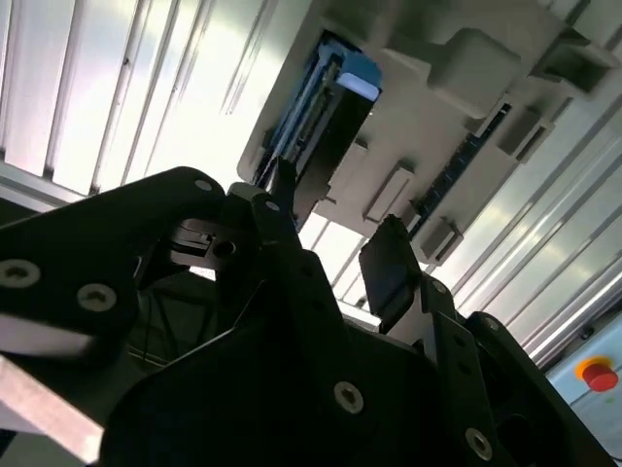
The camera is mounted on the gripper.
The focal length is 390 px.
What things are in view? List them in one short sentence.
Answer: A black gripper, a grey holder with slots, a blue and black part, a ridged metal surface and a red button are in view.
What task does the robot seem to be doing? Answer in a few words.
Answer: Handling a part in a holder
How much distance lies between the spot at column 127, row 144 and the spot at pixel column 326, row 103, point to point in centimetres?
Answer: 23.1 cm
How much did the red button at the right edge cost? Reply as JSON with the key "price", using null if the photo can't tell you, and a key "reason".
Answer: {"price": null, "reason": "The photo does not show what the button cost."}
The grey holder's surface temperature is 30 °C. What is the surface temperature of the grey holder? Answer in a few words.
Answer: 30 °C
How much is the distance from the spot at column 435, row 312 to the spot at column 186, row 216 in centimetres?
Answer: 6.9 cm
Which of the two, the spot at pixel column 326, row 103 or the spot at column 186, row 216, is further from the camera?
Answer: the spot at pixel column 326, row 103
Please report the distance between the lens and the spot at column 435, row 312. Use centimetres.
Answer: 10.2 cm
